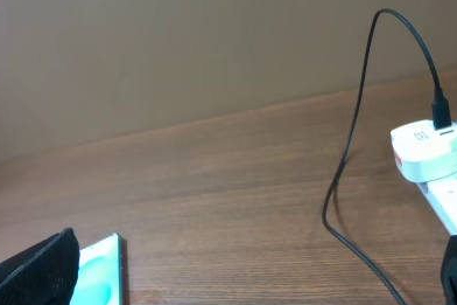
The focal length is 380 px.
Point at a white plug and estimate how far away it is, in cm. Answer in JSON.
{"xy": [434, 153], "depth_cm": 32.0}
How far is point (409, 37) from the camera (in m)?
0.566
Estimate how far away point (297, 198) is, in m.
0.411
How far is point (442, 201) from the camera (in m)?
0.307
